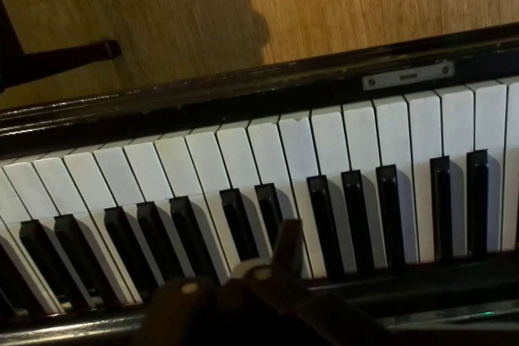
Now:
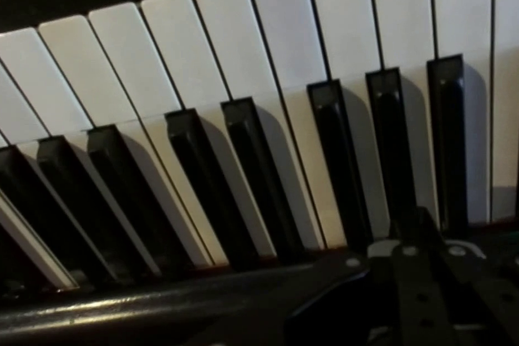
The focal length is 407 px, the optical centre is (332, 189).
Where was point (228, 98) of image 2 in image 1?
[259, 183]
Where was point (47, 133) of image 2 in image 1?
[144, 200]
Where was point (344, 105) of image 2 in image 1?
[328, 189]
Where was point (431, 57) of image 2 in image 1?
[378, 165]
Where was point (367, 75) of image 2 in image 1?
[342, 173]
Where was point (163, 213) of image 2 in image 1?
[208, 252]
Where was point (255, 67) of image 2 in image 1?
[277, 167]
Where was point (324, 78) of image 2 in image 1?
[317, 174]
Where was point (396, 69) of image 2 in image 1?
[358, 171]
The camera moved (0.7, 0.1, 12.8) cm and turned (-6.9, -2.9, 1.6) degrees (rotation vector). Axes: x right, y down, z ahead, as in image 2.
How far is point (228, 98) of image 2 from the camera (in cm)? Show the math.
Match in image 1: (259, 183)
Lens distortion: small
With the camera's turn undone = (259, 183) rotated by (6.9, 2.9, -1.6) degrees = (279, 136)
Parallax in x = 279 - 228 = 51 px
Pixels from centre = 279 - 332 = -53 px
Depth = (focal length * move right - pixels from centre * move ahead) / parallax = (407 * 0.7 - (-53) * 12.8) / 51 = (284.9 - (-678.4)) / 51 = 963.3 / 51 = 18.9 cm
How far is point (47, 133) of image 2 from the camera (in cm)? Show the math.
Match in image 1: (144, 200)
Lens distortion: small
With the camera's turn undone = (144, 200) rotated by (6.9, 2.9, -1.6) degrees = (168, 156)
Parallax in x = 168 - 47 = 121 px
Pixels from centre = 168 - 332 = -164 px
Depth = (focal length * move right - pixels from centre * move ahead) / parallax = (407 * 0.7 - (-164) * 12.8) / 121 = (284.9 - (-2099.2)) / 121 = 2384.1 / 121 = 19.7 cm
